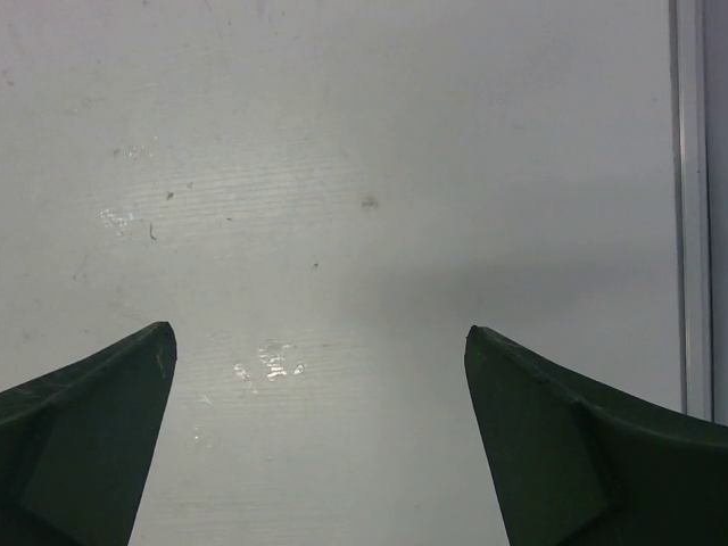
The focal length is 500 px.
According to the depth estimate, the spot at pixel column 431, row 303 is 31.9 cm from the camera.
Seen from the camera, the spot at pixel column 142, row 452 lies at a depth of 11.8 cm.
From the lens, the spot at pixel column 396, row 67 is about 30.1 cm away.
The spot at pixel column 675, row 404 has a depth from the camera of 32.2 cm.
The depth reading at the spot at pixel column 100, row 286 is 32.7 cm.
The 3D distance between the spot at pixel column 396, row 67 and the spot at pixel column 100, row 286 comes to 24.2 cm.
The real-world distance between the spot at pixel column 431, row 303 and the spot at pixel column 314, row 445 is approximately 12.6 cm.
